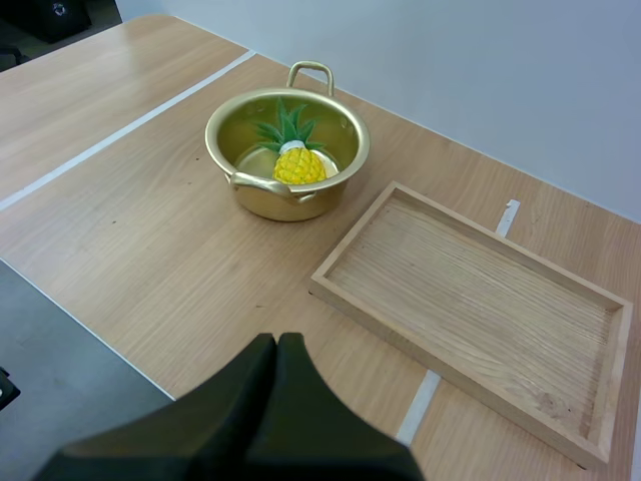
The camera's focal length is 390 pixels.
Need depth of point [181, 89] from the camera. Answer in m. 0.539 m or so.
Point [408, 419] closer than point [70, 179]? yep
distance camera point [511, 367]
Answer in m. Close to 0.329 m.
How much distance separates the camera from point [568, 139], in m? Roughly 0.442 m.
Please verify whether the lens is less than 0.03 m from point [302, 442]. nope
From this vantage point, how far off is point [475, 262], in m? It's roughly 0.392 m from the lens.
